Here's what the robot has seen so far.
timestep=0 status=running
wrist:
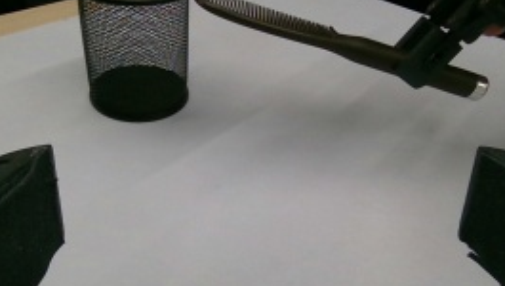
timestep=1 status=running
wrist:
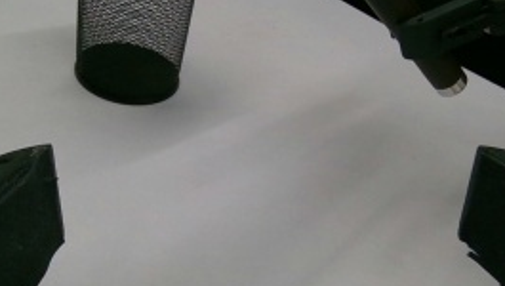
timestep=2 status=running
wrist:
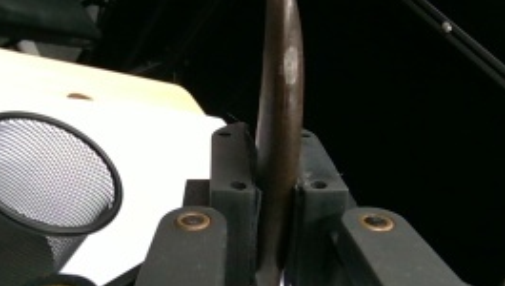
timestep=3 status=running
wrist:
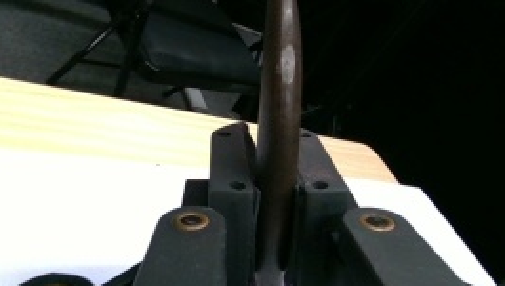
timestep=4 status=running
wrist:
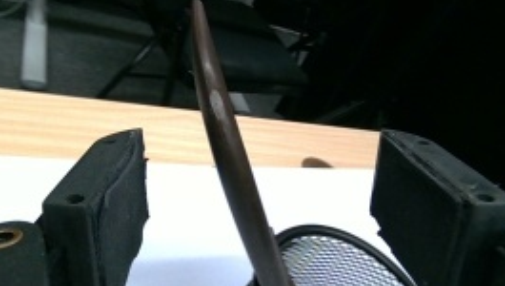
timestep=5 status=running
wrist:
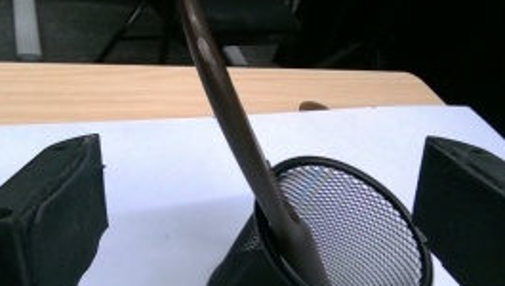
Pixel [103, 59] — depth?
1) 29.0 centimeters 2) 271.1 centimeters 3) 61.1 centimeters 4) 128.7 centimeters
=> 4)
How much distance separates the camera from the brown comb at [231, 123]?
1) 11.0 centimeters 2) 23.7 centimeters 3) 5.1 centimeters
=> 1)
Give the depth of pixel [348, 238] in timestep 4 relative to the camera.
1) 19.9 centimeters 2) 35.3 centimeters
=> 1)
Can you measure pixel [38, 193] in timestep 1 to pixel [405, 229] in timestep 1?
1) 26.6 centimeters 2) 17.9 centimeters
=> 1)
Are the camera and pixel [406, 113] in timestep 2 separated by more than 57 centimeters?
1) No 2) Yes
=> 2)
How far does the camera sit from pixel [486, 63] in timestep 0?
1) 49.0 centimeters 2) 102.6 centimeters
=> 1)
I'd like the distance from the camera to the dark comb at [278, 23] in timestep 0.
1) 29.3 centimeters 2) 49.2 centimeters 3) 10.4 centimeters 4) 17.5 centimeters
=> 1)
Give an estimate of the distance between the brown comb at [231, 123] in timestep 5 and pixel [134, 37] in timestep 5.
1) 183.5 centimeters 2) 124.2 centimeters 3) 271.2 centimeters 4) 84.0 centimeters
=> 2)
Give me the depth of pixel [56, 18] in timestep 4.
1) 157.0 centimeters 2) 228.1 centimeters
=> 1)
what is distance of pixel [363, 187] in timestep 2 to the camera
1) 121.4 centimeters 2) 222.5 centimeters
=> 1)
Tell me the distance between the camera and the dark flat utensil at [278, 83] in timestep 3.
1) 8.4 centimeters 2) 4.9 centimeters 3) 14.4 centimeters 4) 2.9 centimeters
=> 1)
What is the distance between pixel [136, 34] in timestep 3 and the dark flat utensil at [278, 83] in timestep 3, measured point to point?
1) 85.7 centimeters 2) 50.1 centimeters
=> 1)
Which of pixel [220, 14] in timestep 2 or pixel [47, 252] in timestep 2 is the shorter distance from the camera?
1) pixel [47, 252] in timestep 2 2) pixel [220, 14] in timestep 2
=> 1)
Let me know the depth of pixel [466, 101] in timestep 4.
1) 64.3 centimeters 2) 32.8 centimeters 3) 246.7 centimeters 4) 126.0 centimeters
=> 4)
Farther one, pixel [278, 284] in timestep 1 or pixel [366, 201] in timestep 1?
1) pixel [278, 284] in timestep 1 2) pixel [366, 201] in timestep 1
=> 2)
